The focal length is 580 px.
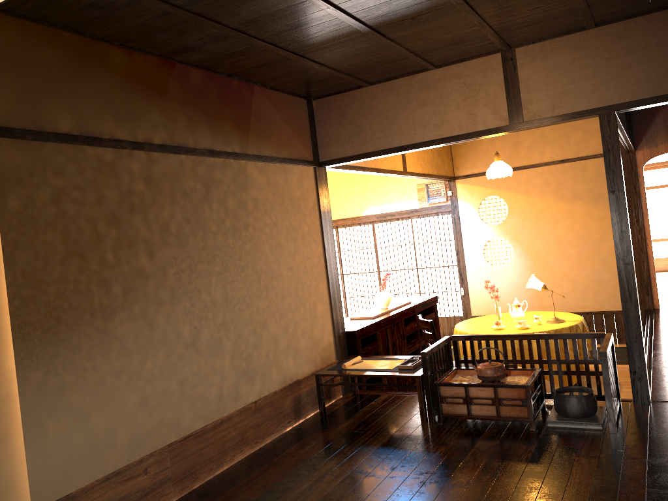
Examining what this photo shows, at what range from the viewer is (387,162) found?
6415 mm

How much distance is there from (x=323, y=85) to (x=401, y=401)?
2625 mm

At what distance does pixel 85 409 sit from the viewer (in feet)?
9.38

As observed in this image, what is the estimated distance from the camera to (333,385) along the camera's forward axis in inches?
175

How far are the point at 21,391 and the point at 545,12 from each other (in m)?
3.56

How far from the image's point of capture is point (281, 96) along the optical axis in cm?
470

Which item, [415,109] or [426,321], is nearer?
[415,109]

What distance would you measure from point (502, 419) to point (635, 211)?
4.76 m

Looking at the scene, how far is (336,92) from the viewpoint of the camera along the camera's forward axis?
4.95 meters

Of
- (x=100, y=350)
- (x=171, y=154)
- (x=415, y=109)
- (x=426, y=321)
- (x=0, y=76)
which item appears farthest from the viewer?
(x=426, y=321)

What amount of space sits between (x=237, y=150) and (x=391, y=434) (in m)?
2.24

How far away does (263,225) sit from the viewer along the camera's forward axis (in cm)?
430

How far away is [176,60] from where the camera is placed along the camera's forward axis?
366 cm

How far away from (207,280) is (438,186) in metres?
5.52

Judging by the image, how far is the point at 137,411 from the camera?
123 inches

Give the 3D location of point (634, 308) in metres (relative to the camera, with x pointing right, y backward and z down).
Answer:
(2.05, -3.94, 0.51)

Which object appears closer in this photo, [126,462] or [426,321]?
[126,462]

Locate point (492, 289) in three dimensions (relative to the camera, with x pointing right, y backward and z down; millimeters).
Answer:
(1732, -6304, 606)

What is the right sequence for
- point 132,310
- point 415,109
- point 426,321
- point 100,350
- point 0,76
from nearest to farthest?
1. point 0,76
2. point 100,350
3. point 132,310
4. point 415,109
5. point 426,321

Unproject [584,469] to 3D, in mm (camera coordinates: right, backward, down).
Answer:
(1327, -3058, 1246)

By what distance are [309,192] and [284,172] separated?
39 centimetres

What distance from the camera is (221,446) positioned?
3.65m
